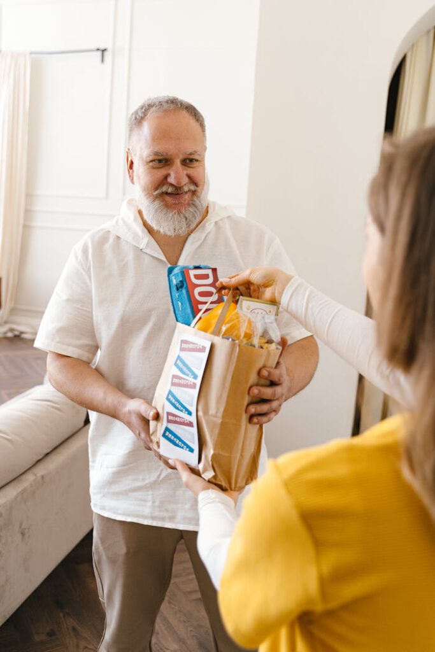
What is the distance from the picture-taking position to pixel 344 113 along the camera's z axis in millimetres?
2664

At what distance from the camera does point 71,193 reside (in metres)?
5.80

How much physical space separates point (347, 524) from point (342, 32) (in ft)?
8.54

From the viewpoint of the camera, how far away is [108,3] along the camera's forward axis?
5.35m

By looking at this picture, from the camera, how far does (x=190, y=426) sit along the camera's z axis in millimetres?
1045

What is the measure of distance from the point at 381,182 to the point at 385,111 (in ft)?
7.73

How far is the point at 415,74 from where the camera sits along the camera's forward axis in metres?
2.75

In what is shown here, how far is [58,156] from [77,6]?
1.42m

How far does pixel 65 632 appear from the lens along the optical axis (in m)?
2.03

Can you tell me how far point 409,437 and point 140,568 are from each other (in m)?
1.04

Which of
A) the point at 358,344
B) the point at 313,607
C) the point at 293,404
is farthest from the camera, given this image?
the point at 293,404

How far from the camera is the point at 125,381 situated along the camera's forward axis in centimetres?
138

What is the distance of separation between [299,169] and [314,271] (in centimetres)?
50

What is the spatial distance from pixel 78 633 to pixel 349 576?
181cm

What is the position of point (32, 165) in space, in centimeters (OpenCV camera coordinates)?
(-195, -169, 596)

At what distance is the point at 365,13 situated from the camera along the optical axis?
8.40ft

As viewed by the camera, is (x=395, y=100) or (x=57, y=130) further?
(x=57, y=130)

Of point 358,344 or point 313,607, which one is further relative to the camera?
point 358,344

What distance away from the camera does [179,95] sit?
5156 millimetres

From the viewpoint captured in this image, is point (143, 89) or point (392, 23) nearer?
point (392, 23)

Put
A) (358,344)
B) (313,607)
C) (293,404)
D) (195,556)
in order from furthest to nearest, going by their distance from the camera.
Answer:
(293,404) > (195,556) > (358,344) > (313,607)

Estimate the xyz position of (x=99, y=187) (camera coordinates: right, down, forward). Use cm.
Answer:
(-119, -139, 567)

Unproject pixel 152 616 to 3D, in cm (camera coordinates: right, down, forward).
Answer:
(-17, 74, 145)
